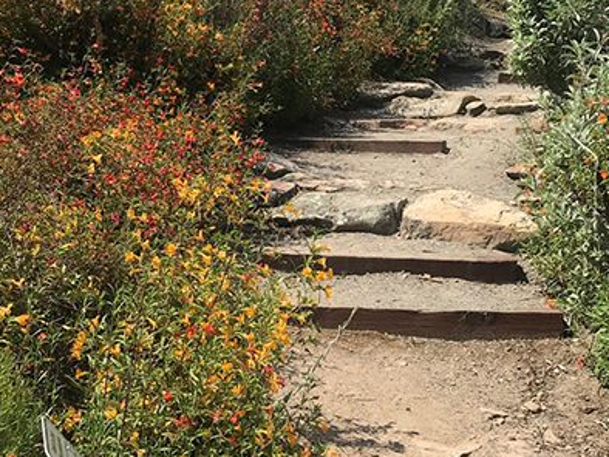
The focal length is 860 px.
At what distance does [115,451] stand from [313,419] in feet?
2.50

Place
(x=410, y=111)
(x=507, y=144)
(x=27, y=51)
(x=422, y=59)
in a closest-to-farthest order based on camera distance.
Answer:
(x=27, y=51) < (x=507, y=144) < (x=410, y=111) < (x=422, y=59)

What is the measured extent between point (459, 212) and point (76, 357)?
2.84m

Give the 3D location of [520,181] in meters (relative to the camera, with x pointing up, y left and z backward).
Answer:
(0.31, -1.40, -5.48)

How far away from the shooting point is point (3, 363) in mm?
2263

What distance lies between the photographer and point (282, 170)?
5.61 m

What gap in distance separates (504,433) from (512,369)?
49cm

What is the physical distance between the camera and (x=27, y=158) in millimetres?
3753

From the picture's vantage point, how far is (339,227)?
4936mm

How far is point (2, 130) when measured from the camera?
13.5 feet

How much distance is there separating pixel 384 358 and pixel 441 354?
283 mm

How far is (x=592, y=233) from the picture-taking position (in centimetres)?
386

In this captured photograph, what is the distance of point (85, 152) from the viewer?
398 centimetres

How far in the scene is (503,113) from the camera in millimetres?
7235

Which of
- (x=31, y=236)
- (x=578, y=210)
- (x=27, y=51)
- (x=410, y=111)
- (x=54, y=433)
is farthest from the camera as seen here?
(x=410, y=111)

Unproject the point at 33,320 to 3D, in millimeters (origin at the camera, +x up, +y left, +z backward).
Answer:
(-280, 839, -2717)

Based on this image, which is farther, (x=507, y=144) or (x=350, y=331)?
(x=507, y=144)

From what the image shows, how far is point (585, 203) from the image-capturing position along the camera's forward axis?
4051 millimetres

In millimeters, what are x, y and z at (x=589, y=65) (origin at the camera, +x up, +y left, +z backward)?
(960, -1682, -4924)

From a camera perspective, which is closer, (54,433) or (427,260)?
(54,433)

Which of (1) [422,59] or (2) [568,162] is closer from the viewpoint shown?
(2) [568,162]

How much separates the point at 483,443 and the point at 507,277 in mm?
1356

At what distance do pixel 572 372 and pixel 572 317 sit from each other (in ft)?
1.06
